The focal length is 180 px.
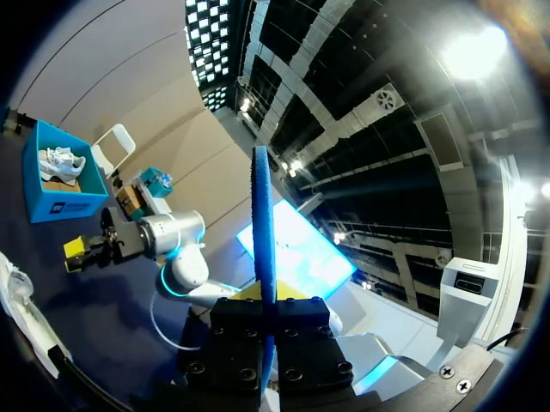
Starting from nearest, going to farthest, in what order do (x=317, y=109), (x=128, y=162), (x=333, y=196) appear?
(x=128, y=162)
(x=317, y=109)
(x=333, y=196)

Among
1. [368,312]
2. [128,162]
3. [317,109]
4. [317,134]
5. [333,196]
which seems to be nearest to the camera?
[128,162]

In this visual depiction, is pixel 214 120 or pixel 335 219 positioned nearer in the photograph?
pixel 214 120

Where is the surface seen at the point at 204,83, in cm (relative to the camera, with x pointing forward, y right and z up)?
(555.2, -270.5, 502.2)

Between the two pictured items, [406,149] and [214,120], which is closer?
[214,120]

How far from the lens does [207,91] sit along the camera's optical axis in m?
6.058

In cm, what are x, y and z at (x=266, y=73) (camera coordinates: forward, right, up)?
(498.3, -22.3, 473.5)

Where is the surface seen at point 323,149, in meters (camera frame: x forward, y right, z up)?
(5.668, 1.672, 2.017)

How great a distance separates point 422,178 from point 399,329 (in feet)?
11.593

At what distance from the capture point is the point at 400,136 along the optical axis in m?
3.202

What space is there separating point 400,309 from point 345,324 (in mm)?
863

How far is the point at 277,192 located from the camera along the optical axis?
2.253 m

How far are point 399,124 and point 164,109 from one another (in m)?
4.528

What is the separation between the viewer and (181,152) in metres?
2.203

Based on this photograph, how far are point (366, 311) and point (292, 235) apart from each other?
193.7 centimetres

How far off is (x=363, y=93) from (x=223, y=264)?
4419mm

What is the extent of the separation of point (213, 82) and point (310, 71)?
4260 millimetres

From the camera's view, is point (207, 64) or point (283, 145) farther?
point (283, 145)

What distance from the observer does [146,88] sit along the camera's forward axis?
4.710 ft

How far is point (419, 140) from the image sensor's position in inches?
111.20

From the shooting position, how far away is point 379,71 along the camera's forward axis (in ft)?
8.078

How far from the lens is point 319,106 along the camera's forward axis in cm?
451.6

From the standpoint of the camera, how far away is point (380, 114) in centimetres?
323.5
